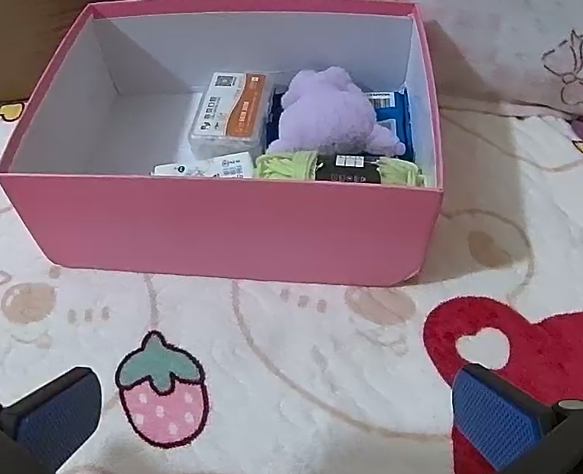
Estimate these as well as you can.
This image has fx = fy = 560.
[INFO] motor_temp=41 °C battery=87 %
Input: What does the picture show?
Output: A gripper's two blue-padded fingers are in front of an open pink box of small items, which sits on a soft blanket with cartoon designs.
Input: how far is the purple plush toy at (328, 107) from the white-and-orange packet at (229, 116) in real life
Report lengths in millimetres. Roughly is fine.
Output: The straight-line distance between the white-and-orange packet at (229, 116) and the purple plush toy at (328, 107) is 86 mm.
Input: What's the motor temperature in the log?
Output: 41 °C
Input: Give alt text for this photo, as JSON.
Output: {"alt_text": "An open pink box holding a purple plush toy, green yarn and small packages, on a patterned blanket"}
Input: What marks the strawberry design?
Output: The pink strawberry has pale spots and a dark outline.
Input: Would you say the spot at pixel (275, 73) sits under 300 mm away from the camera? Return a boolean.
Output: False
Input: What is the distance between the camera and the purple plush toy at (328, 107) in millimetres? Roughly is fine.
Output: The camera is separated from the purple plush toy at (328, 107) by 430 mm.
